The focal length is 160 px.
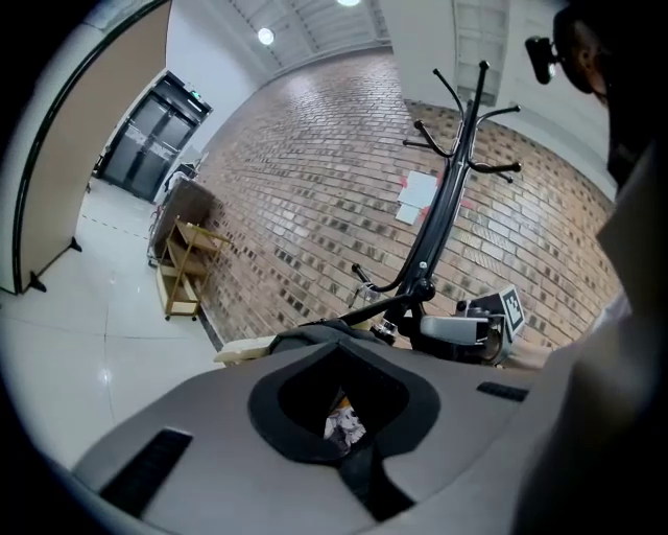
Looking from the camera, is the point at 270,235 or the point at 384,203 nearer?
the point at 384,203

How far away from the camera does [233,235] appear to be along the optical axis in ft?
3.812

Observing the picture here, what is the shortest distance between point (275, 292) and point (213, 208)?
140.8cm

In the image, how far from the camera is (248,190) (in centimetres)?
123.5

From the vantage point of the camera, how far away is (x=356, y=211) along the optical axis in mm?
798

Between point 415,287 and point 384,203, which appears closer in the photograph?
point 415,287

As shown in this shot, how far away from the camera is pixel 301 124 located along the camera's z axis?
122.8 centimetres

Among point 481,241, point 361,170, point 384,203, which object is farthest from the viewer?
point 361,170

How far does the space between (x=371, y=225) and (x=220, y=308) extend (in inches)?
47.96

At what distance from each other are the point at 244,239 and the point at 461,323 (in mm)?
1280

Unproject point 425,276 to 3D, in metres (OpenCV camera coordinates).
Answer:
(0.151, 0.018, 0.243)

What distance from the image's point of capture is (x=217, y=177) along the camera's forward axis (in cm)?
165.0

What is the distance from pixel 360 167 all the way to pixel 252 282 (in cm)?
99.5

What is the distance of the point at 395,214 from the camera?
71.8 centimetres

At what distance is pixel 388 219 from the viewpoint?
0.724 meters

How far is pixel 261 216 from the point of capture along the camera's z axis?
1.069 m

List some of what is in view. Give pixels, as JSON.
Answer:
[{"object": "small pale crumpled scrap", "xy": [343, 426]}]

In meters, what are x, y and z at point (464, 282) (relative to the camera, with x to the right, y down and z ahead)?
(0.536, 0.070, 0.543)
